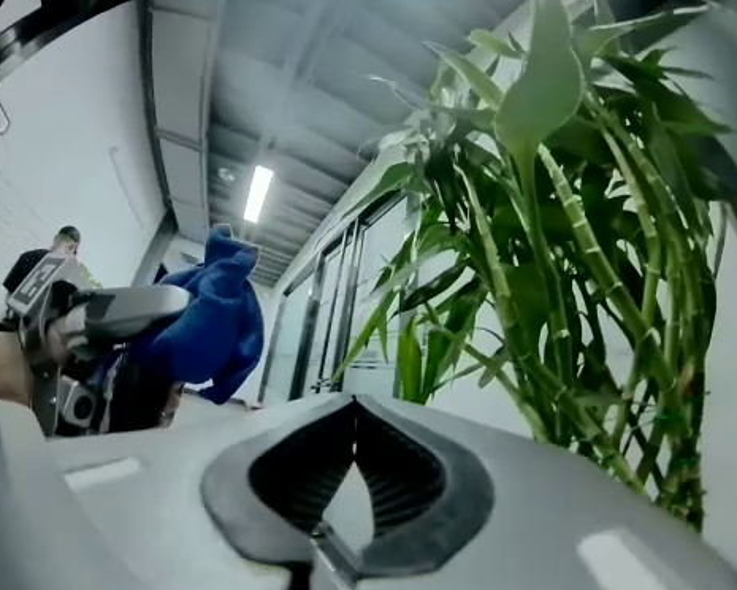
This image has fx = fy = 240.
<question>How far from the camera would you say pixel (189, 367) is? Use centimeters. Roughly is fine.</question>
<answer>14 centimeters</answer>
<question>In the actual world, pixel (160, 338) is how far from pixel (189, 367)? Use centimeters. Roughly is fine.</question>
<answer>3 centimeters</answer>
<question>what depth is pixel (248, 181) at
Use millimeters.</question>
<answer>2872 millimeters</answer>
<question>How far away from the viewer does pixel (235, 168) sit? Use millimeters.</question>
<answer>2643 millimeters</answer>
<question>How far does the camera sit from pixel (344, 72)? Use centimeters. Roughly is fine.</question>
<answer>155 centimeters</answer>
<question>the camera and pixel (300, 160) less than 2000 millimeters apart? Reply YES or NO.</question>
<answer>NO</answer>
